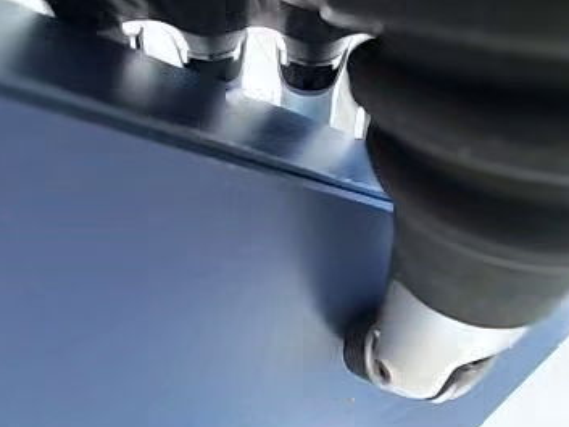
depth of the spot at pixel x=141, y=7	105 millimeters
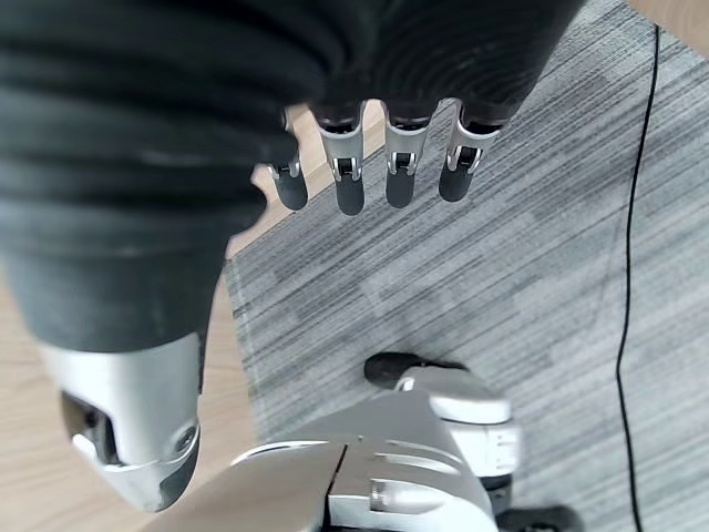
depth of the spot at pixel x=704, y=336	508 millimeters
